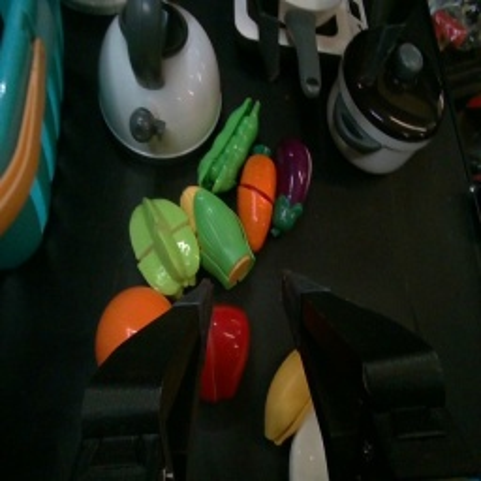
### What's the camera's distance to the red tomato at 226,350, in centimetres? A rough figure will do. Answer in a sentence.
The camera sees the red tomato at 226,350 at a depth of 21 cm.

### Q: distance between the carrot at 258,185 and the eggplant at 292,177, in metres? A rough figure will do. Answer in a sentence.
Between the carrot at 258,185 and the eggplant at 292,177, the distance is 0.04 m.

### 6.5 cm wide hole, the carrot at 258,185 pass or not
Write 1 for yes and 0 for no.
1

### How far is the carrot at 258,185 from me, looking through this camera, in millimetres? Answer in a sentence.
Looking through the camera, the carrot at 258,185 is about 265 mm away.

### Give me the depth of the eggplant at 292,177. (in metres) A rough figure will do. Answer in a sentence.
From the viewpoint of this photo, the eggplant at 292,177 is 0.28 m away.

